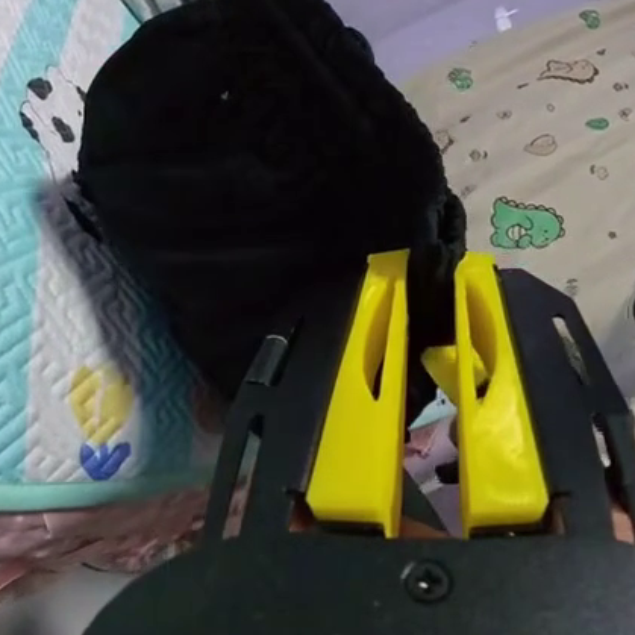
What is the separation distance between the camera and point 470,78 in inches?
79.91

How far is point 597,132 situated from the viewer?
5.364 ft

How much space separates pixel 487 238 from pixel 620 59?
136.3 centimetres

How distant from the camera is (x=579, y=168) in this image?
1.655m

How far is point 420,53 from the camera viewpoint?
2264mm

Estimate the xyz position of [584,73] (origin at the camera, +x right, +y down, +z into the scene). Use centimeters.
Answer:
(138.4, -131.7, 171.1)

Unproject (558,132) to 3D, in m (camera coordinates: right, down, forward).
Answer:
(1.168, -0.918, 1.729)

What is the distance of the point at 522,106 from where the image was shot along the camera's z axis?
184.3cm

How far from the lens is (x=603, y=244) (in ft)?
5.165

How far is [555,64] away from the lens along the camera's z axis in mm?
1801

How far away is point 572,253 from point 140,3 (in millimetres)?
1832

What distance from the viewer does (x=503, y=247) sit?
175.5cm

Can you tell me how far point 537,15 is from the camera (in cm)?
197.8

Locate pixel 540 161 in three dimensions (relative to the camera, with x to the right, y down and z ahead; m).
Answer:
(1.052, -0.750, 1.747)

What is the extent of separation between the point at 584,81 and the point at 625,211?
812 millimetres
